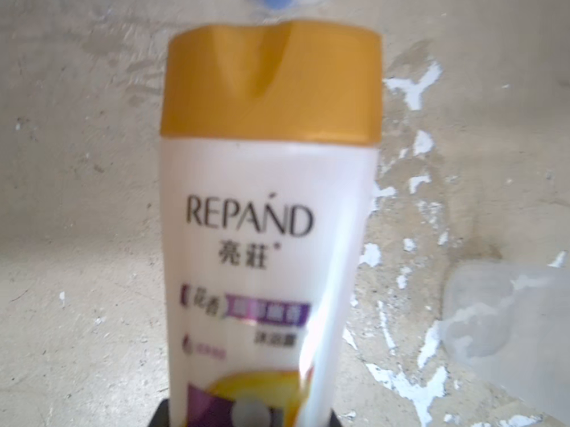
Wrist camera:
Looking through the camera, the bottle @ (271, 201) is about 6.0 cm away.
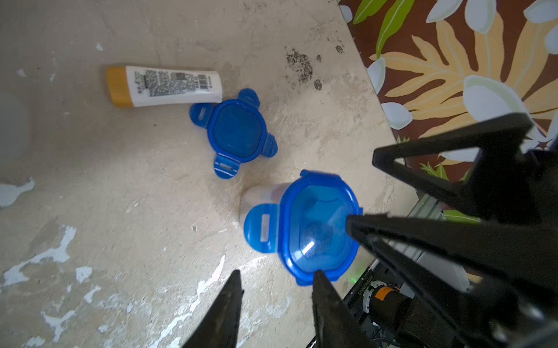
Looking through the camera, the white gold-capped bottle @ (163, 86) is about 22.5 cm away.
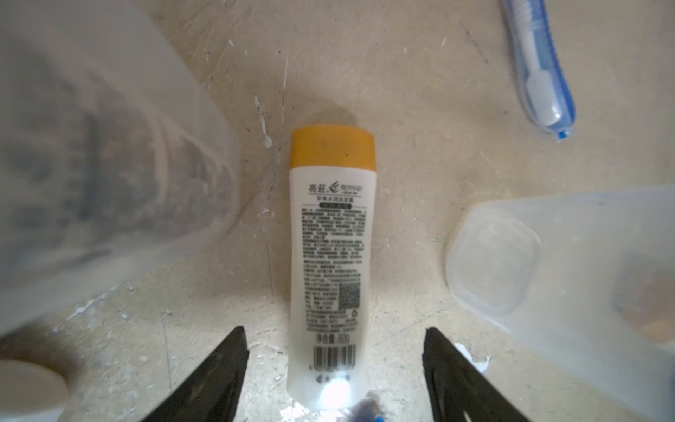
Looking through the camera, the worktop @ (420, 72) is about 14.1 cm away.
